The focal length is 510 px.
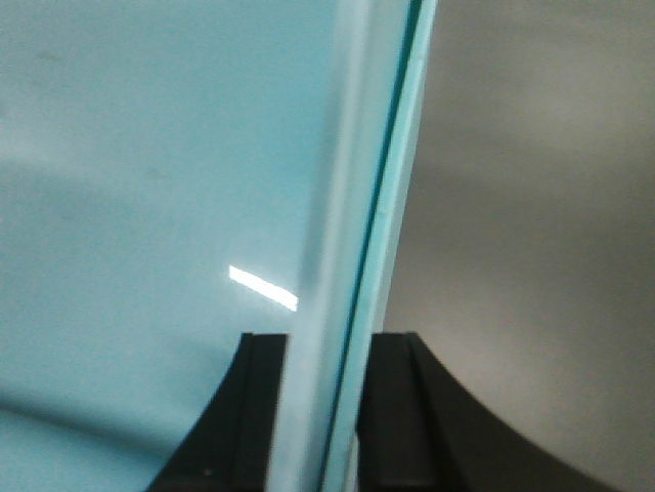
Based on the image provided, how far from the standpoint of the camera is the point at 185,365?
0.231 metres

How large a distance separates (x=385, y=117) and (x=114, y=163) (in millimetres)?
160

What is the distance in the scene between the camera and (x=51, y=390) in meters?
0.220

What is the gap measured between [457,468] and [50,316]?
20.7 cm

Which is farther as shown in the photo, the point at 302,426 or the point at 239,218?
the point at 239,218

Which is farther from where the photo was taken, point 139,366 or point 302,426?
point 139,366

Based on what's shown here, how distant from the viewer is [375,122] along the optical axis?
4.10 inches

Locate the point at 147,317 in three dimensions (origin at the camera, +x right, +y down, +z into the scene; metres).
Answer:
(-0.080, 0.040, 0.229)

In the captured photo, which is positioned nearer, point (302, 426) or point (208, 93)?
point (302, 426)

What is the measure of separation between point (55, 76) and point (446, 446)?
0.219m

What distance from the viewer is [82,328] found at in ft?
0.736

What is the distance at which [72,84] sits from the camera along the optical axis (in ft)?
0.717

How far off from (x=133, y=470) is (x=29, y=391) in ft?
0.184

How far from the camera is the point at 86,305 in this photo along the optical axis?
22.5 cm

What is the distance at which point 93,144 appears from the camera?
8.86 inches

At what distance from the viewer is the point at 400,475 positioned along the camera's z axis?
0.248 feet

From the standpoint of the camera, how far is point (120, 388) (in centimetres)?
22.8

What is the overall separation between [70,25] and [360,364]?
198 millimetres

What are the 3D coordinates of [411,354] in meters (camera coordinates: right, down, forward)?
(0.017, 0.025, 0.101)

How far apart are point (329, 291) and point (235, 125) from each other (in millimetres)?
157

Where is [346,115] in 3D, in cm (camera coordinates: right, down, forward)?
(0.4, -2.4, 10.6)
